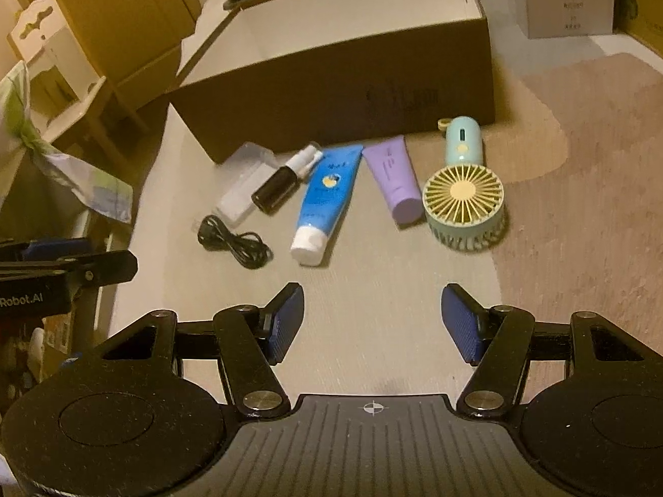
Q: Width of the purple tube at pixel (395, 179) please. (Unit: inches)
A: 1.3 in
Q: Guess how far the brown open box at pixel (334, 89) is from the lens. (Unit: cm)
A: 34.8 cm
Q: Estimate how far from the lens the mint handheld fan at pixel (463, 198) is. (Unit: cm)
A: 27.8 cm
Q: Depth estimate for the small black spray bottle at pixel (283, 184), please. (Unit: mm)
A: 369 mm
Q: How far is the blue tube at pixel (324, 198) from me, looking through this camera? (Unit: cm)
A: 34.3 cm
